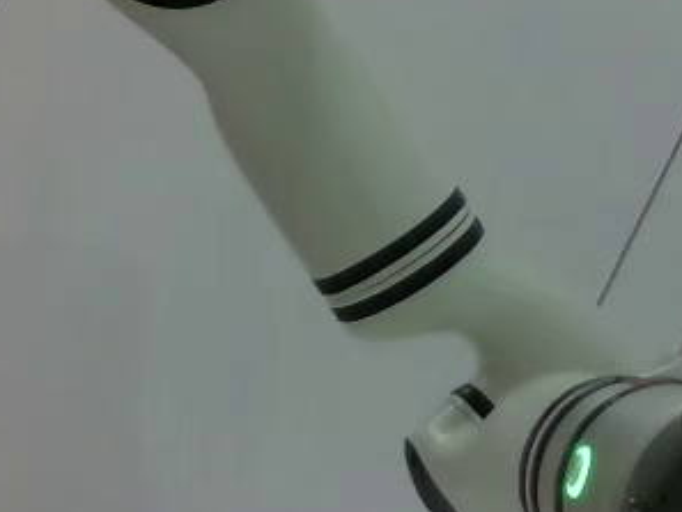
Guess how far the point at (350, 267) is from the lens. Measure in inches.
17.9 inches.
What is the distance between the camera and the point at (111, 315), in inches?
30.1 inches.
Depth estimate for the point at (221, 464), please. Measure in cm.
75.9 centimeters.
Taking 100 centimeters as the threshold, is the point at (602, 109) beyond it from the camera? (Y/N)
N.
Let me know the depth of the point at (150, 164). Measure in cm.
76.3 centimeters.
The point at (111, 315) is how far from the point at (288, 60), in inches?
14.4 inches.
